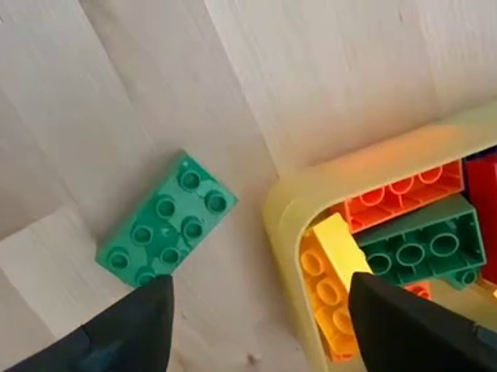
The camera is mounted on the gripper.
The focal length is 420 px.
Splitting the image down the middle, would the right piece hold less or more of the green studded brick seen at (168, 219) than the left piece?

less

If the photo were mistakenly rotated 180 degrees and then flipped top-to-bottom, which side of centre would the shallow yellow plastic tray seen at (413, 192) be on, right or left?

left

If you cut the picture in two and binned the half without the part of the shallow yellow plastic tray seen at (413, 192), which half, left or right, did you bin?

left

